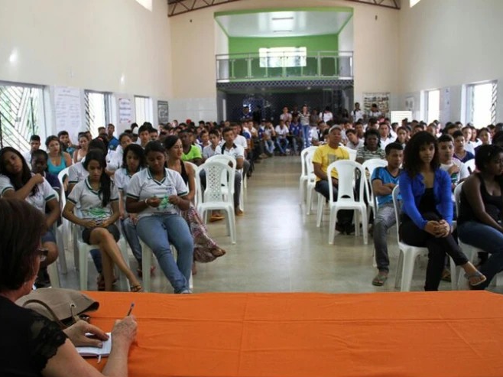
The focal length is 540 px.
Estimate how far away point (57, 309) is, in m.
1.81
